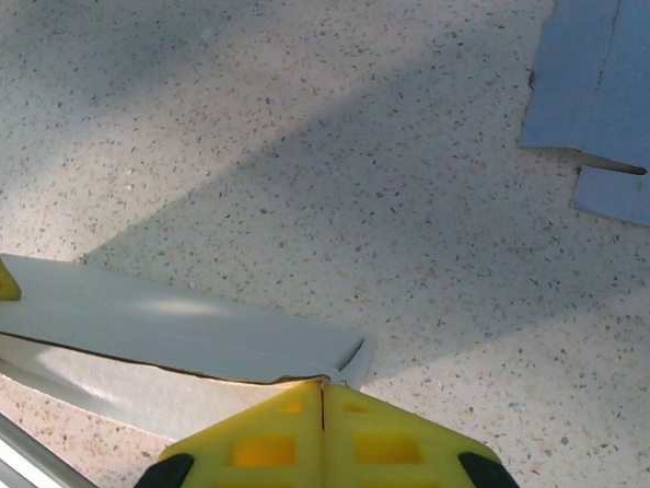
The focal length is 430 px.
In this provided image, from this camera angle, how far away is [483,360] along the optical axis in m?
0.228

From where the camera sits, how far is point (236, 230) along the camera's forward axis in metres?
0.264

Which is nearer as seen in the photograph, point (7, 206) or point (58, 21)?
point (7, 206)

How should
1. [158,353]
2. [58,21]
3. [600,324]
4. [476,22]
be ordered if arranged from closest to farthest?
1. [158,353]
2. [600,324]
3. [476,22]
4. [58,21]

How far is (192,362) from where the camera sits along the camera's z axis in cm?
10.9

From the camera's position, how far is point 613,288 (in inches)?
8.90

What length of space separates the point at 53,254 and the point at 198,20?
19.0cm

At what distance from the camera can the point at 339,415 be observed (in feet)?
0.248

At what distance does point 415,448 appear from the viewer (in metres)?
0.068

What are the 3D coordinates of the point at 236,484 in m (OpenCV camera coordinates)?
(-0.012, 0.033, 0.058)

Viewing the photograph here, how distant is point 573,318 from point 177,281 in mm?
226

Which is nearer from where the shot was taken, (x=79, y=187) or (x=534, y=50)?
(x=534, y=50)

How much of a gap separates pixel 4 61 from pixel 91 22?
0.074m

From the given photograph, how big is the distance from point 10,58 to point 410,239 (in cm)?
32.8

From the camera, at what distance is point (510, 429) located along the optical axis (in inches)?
8.63

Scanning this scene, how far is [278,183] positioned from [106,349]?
17.0 cm

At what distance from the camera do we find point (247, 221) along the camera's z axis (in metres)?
0.264

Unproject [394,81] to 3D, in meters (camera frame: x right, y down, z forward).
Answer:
(0.043, -0.101, 0.269)

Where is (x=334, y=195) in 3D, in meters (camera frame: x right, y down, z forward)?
(0.006, -0.029, 0.259)

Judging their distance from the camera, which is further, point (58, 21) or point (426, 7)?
point (58, 21)

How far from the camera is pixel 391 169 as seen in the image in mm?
257

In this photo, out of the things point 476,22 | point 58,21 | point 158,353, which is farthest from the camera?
point 58,21

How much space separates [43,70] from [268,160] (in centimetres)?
19.4
